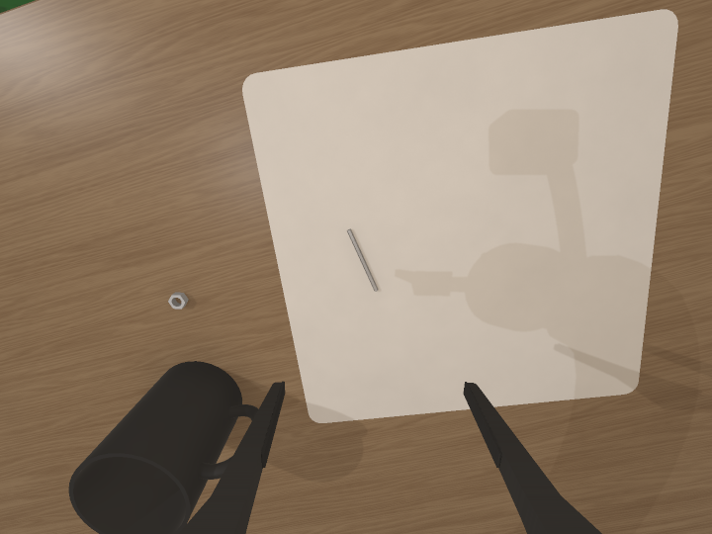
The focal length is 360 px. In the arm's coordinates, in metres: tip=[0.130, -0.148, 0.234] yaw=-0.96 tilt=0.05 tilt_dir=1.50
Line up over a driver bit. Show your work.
Driver bit: pixel (362, 260)
Where the gripper would land: (368, 262)
Gap right in the image ~ -0.005 m
Gap up in the image ~ 0.003 m
Image right, in the arm's axes = (cos(yaw), sin(yaw)) = (cos(-0.96), sin(-0.96)) = (0.574, -0.819)
Image up, in the arm's axes = (-sin(yaw), cos(yaw)) = (0.819, 0.574)
Move = gap right * image right + gap up * image up = -0.005 * (0.574, -0.819) + 0.003 * (0.819, 0.574) = (0.000, 0.006) m
Target = tip + move = (0.130, -0.148) + (0.000, 0.006) = (0.130, -0.142) m
Length of the move = sqrt(0.000**2 + 0.006**2) = 0.006 m
Lined up before moving (within 0.02 m)? 0.006 < 0.02, so yes
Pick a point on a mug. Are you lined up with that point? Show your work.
Mug: pixel (166, 440)
Where the gripper would land: (368, 262)
Gap right in the image ~ -0.138 m
Gap up in the image ~ -0.105 m
Image right, in the arm's axes = (cos(yaw), sin(yaw)) = (cos(-0.96), sin(-0.96)) = (0.574, -0.819)
Image up, in the arm's axes = (-sin(yaw), cos(yaw)) = (0.819, 0.574)
Move = gap right * image right + gap up * image up = -0.138 * (0.574, -0.819) + (-0.105) * (0.819, 0.574) = (-0.165, 0.053) m
Target = tip + move = (0.130, -0.148) + (-0.165, 0.053) = (-0.035, -0.095) m
Length of the move = sqrt((-0.165)**2 + 0.053**2) = 0.173 m
Lined up (within 0.02 m)? 0.173 >= 0.02, so no
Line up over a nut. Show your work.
Nut: pixel (174, 302)
Where the gripper would land: (368, 262)
Gap right in the image ~ -0.168 m
Gap up in the image ~ -0.040 m
Image right, in the arm's axes = (cos(yaw), sin(yaw)) = (cos(-0.96), sin(-0.96)) = (0.574, -0.819)
Image up, in the arm's axes = (-sin(yaw), cos(yaw)) = (0.819, 0.574)
Move = gap right * image right + gap up * image up = -0.168 * (0.574, -0.819) + (-0.040) * (0.819, 0.574) = (-0.129, 0.115) m
Target = tip + move = (0.130, -0.148) + (-0.129, 0.115) = (0.001, -0.033) m
Length of the move = sqrt((-0.129)**2 + 0.115**2) = 0.173 m
Lined up before moving (within 0.02 m)? 0.173 >= 0.02, so no
